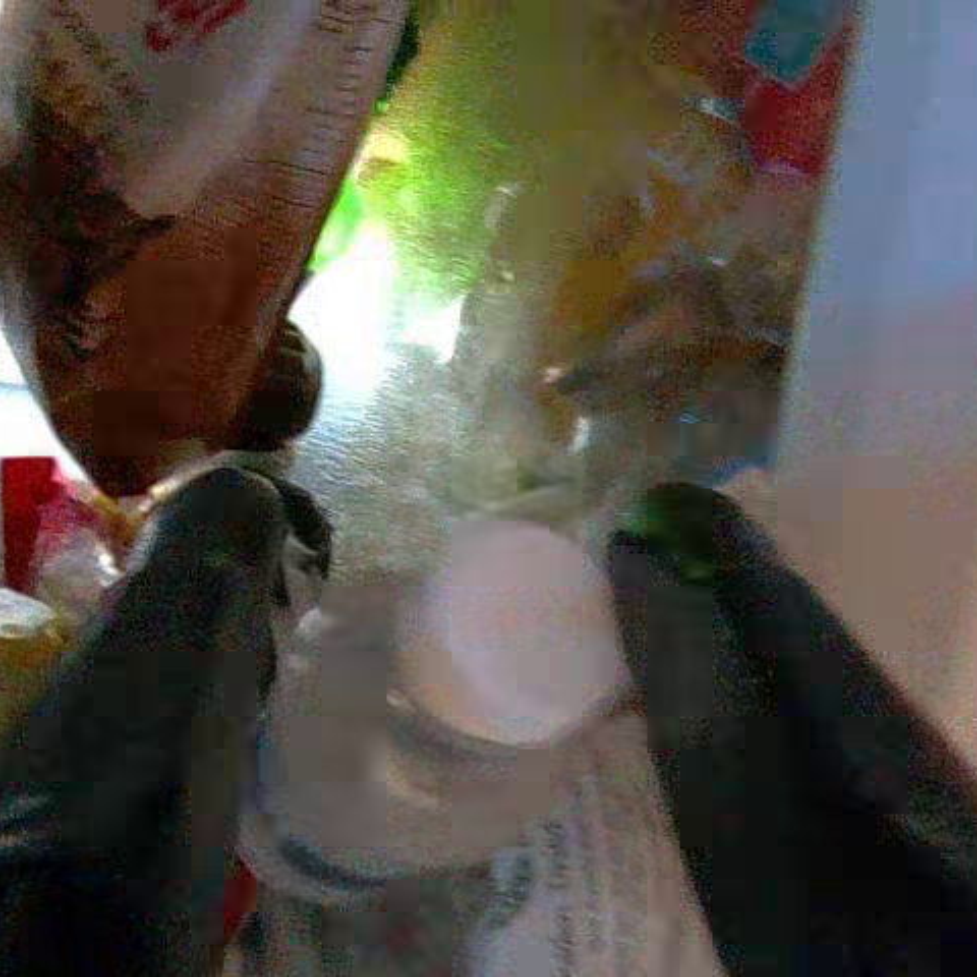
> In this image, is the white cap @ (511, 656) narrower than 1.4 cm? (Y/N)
N
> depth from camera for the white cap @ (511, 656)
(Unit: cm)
9.5
